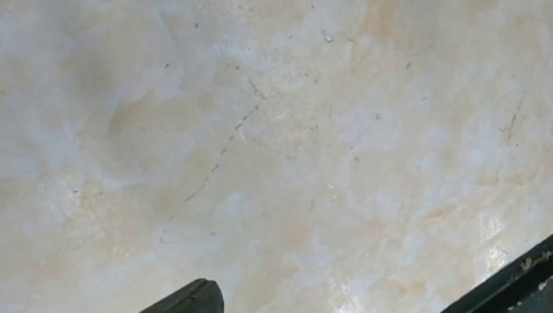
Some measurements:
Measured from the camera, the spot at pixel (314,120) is 261 mm away.
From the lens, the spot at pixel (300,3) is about 244 mm away.
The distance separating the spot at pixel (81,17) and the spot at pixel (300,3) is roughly 83 mm.
